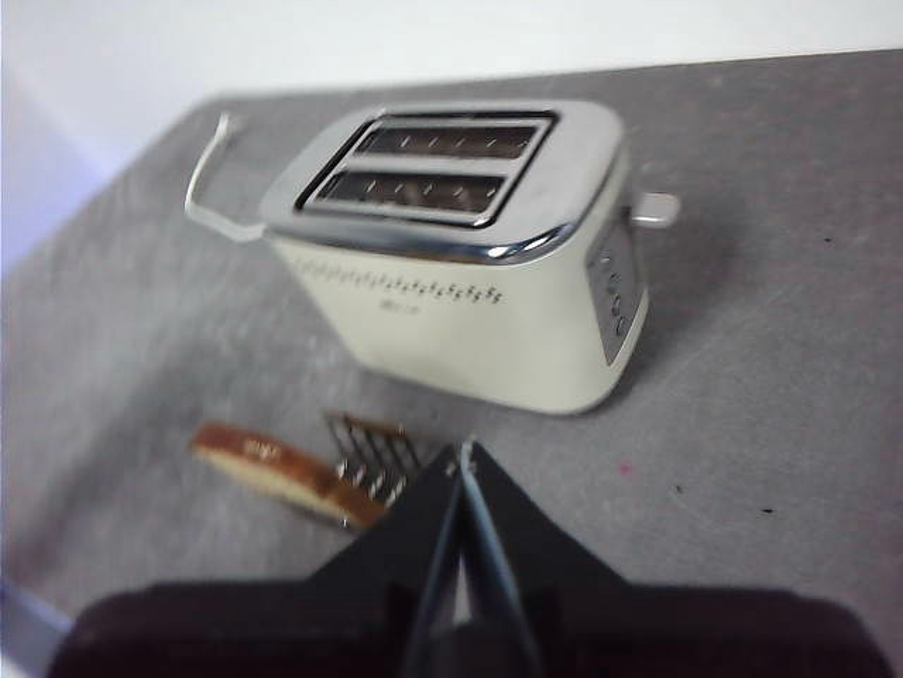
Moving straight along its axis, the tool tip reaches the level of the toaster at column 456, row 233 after 26 cm.
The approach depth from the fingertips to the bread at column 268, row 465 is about 19 cm.
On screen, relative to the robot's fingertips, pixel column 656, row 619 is lower.
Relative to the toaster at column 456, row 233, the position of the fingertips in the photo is lower.
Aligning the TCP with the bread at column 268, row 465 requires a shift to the left.
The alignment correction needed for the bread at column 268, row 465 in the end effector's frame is 11 cm left and 12 cm down.
